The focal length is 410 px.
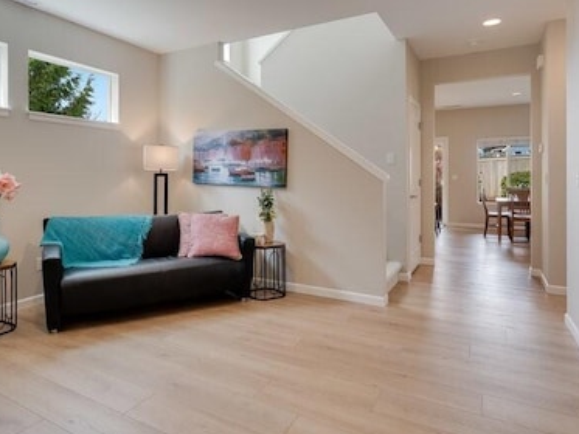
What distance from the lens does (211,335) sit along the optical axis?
119 inches

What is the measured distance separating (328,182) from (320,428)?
2436mm

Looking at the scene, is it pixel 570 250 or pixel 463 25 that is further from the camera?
pixel 463 25

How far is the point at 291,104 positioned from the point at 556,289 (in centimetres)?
341

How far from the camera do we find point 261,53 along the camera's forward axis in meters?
5.67

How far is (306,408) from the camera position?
2.15 m

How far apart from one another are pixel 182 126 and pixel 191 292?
2.05 m

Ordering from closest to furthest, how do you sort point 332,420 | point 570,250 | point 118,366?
point 332,420 < point 118,366 < point 570,250

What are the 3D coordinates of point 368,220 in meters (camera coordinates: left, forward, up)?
(-0.70, 3.91, -0.02)

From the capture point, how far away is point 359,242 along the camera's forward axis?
396 centimetres

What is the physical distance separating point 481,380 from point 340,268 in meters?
1.66

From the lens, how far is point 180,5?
3322 mm

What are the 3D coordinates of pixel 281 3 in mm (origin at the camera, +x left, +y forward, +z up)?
(80, 3414, 1862)

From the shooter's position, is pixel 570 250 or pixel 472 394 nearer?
pixel 472 394

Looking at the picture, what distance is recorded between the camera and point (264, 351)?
280 cm

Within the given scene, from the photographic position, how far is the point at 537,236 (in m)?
4.97

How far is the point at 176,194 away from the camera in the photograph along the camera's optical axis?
15.5 ft

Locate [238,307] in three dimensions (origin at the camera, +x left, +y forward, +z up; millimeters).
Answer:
(478, 3668, -788)

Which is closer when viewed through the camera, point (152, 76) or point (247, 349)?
point (247, 349)

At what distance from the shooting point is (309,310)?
3659 millimetres

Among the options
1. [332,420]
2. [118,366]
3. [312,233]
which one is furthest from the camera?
[312,233]

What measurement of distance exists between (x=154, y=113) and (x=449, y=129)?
7157mm

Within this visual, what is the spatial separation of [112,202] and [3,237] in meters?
1.31
